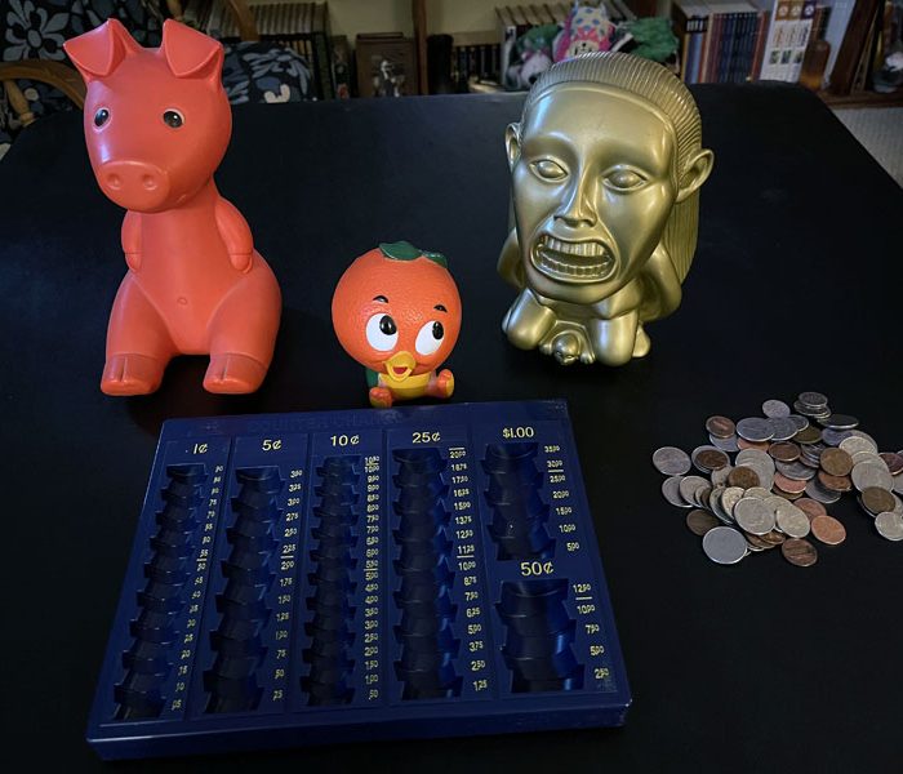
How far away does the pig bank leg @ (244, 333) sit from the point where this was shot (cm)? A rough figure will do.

About 79 centimeters

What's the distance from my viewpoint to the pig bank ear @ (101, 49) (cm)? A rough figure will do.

About 71 centimeters

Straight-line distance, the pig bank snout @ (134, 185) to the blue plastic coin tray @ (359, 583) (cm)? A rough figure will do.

About 25 centimeters

